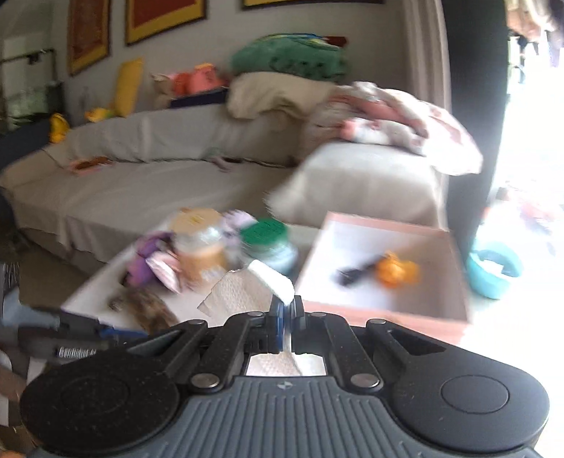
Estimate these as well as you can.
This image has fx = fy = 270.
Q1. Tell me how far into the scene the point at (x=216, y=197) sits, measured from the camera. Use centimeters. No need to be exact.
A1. Close to 83 centimeters.

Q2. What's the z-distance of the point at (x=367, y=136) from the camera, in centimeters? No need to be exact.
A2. The point at (x=367, y=136) sits about 56 centimeters away.

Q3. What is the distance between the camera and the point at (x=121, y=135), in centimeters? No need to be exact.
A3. I'd estimate 139 centimeters.

